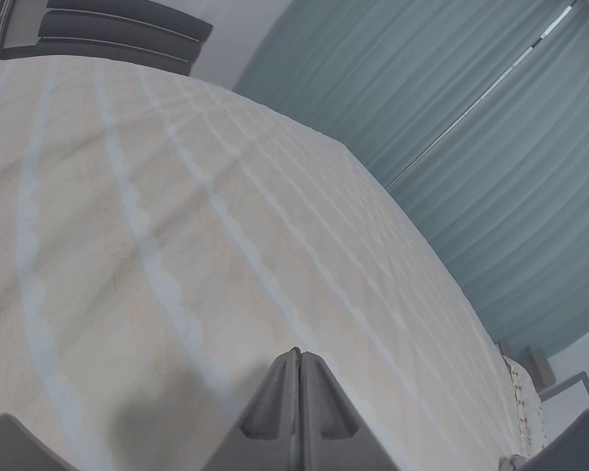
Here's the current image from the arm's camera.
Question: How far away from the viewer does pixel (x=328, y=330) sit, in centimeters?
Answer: The camera sees pixel (x=328, y=330) at a depth of 17.6 cm.

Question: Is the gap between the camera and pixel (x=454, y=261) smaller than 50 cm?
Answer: nope

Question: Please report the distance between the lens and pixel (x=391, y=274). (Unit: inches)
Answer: From the viewpoint of this photo, pixel (x=391, y=274) is 13.6 in away.

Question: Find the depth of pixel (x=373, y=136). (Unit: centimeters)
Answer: The z-distance from the camera to pixel (x=373, y=136) is 122.3 cm.

